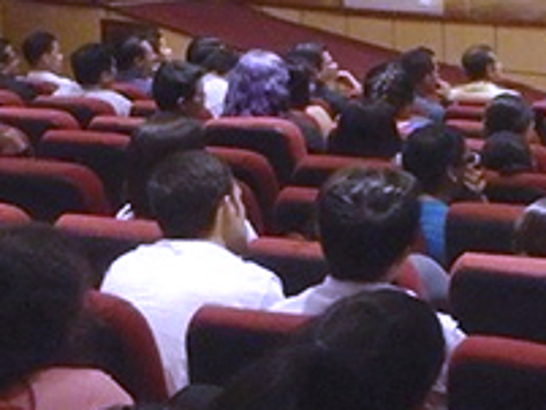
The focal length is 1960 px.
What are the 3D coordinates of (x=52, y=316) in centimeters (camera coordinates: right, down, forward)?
(-28, 14, 260)

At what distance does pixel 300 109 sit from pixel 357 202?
3.11 meters

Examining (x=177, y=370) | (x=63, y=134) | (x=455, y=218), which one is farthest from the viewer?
(x=63, y=134)

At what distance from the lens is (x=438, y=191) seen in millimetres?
4464

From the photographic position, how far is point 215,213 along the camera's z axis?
11.8 feet

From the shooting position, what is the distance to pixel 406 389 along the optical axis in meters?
2.31

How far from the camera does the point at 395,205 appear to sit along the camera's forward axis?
125 inches

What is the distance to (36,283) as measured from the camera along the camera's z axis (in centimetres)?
258

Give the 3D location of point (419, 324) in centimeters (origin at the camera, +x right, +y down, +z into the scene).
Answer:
(17, 14, 232)

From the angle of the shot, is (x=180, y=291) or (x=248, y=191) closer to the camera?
(x=180, y=291)

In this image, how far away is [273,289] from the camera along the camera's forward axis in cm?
339

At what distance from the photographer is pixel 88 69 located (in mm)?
6919

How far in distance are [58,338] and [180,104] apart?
316cm

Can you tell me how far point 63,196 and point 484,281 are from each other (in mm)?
1502

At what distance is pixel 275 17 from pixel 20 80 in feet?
13.2

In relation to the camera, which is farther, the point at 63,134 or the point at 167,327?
the point at 63,134

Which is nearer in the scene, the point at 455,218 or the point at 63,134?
the point at 455,218

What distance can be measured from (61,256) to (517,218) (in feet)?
5.11

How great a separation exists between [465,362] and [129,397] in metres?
0.45

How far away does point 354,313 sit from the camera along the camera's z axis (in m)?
2.31

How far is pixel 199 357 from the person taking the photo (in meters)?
2.91

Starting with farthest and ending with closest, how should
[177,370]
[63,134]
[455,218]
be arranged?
[63,134] > [455,218] > [177,370]

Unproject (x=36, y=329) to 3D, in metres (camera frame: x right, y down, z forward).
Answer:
(-0.30, 0.16, 2.60)
